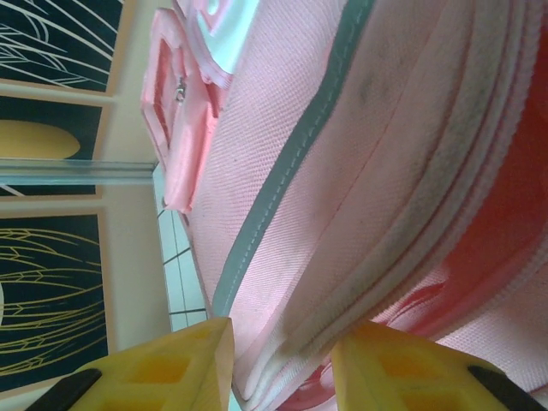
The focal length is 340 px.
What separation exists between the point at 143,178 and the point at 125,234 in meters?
0.132

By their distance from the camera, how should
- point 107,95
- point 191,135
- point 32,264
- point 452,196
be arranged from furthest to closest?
point 32,264
point 107,95
point 191,135
point 452,196

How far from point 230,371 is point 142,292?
0.696 m

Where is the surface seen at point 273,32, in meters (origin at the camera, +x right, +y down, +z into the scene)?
(0.000, -0.071, 0.134)

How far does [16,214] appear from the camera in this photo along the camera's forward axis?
25.59 inches

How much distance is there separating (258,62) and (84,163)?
69.0 centimetres

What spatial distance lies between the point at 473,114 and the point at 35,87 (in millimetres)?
570

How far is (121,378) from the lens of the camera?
61mm

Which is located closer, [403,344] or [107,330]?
[403,344]

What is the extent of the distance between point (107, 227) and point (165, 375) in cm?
73.1

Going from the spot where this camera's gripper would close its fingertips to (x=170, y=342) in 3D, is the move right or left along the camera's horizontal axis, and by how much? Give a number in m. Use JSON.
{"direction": "left", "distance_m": 0.025}

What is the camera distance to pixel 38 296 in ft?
2.078

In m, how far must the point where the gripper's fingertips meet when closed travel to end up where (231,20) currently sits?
0.153

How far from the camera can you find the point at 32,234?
2.147ft

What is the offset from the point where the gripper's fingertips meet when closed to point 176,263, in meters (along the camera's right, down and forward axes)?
(-0.180, 0.065, 0.528)

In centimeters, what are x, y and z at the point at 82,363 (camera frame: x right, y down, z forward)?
(-36.5, 29.4, 63.9)

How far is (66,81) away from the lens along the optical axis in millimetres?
469

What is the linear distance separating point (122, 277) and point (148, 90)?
516 mm

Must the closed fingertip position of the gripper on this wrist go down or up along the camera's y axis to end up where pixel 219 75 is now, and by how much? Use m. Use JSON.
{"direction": "up", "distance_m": 0.107}

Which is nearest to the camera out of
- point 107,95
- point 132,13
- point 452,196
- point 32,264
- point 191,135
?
point 452,196

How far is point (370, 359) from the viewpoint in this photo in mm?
66

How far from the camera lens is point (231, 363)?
91 millimetres

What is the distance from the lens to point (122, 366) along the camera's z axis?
6.5cm

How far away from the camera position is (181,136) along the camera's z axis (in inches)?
8.62

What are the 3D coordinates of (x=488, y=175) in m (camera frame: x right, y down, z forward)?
(0.043, -0.007, 0.067)

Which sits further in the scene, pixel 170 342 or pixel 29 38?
pixel 29 38
